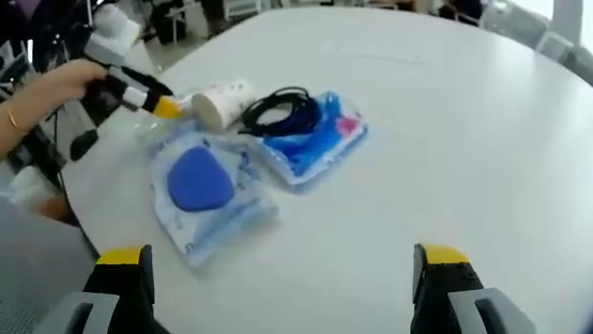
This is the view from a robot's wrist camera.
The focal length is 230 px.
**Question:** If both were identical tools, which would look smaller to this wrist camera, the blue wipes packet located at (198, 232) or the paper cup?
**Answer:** the paper cup

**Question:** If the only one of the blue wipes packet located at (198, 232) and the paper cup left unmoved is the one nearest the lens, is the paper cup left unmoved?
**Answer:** no

